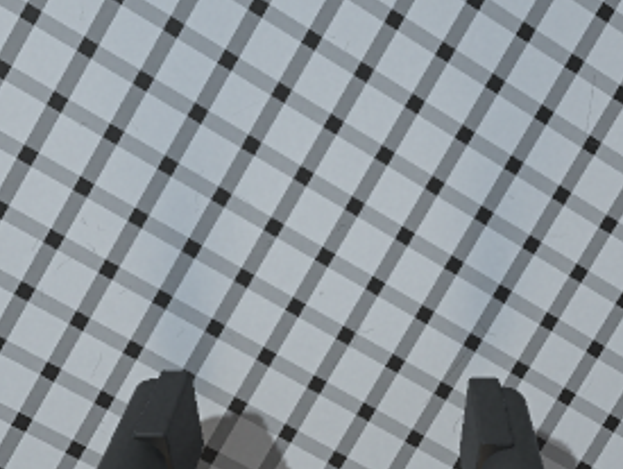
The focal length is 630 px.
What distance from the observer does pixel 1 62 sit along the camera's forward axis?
0.549 ft

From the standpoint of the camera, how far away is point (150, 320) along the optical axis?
170 millimetres

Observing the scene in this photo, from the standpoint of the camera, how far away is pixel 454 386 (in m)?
0.17

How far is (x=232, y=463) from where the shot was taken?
0.17 meters

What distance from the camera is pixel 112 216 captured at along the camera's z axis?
0.553 feet

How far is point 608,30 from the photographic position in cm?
16.2

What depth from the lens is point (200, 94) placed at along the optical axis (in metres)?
0.17
